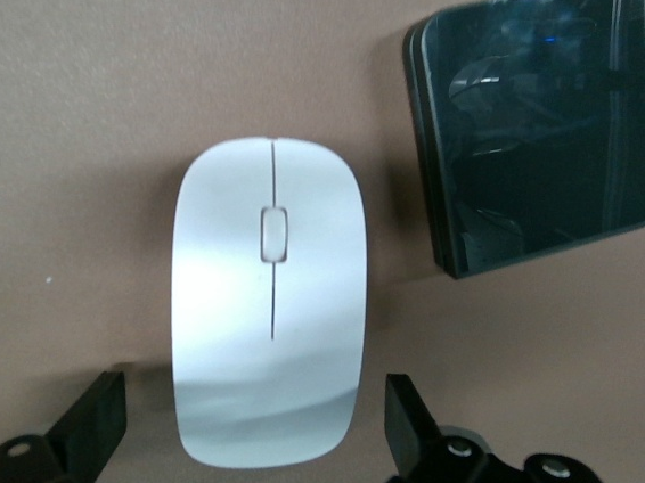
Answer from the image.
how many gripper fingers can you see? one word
Two
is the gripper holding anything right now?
No, it's empty.
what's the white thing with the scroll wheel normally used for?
It's used to move the cursor and click on things on a computer.
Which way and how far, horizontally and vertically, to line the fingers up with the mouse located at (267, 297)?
Move the gripper 5 millimetres right and 40 millimetres up.
